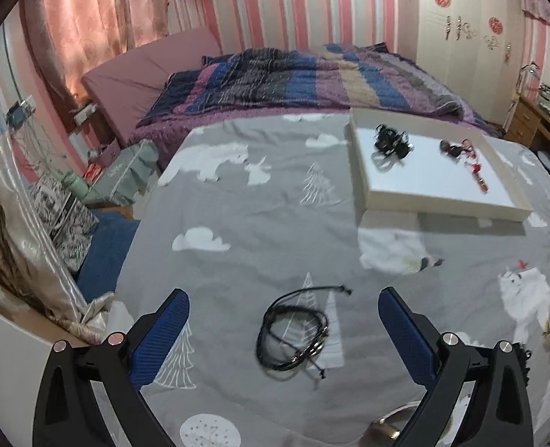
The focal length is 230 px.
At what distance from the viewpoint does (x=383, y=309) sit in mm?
100

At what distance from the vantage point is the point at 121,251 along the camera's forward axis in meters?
0.63

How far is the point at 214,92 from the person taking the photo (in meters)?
1.26

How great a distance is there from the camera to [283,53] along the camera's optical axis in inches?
56.67

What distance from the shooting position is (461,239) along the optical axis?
0.24m

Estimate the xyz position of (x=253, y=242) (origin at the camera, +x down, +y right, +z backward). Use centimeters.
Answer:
(2.2, -2.5, -27.1)

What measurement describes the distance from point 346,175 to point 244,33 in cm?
287.5

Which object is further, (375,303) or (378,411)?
(375,303)

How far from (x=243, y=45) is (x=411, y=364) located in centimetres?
313.4

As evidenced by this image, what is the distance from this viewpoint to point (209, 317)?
218 millimetres

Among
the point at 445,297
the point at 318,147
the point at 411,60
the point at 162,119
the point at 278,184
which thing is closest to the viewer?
the point at 445,297

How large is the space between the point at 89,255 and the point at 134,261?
603mm

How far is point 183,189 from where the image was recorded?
0.34 meters

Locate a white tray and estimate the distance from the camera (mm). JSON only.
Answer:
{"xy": [380, 197], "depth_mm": 262}

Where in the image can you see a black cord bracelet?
(294, 332)

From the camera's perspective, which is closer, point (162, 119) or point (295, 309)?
point (295, 309)

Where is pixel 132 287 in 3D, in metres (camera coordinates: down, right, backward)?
(0.081, -0.183, -0.248)

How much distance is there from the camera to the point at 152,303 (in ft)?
0.76

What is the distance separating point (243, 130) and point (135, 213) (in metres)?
0.91
